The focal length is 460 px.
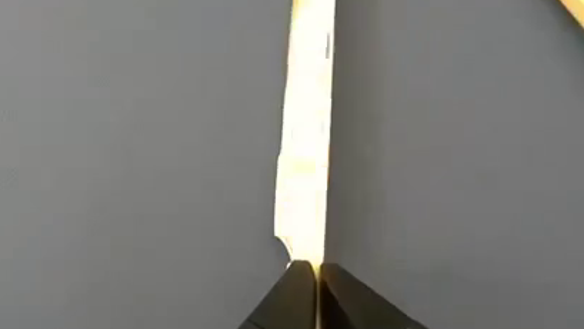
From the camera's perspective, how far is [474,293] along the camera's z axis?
0.393 feet

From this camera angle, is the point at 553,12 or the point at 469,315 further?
the point at 553,12

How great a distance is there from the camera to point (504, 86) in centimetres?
13.3

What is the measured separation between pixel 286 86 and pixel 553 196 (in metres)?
0.078

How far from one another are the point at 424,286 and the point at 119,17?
11.2 cm

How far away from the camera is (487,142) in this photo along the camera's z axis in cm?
12.9

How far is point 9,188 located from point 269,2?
88mm

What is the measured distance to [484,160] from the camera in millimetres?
128

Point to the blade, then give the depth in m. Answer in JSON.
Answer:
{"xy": [301, 245], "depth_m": 0.117}

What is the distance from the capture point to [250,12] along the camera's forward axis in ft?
0.441

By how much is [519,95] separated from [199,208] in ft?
0.307

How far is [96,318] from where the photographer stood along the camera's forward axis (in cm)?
11.4

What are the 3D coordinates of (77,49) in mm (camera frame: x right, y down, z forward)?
(-60, -32, 129)

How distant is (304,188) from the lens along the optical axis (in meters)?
0.121

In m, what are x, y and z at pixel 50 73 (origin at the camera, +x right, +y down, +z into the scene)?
(-0.067, -0.025, 0.127)

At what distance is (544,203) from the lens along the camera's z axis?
0.413ft
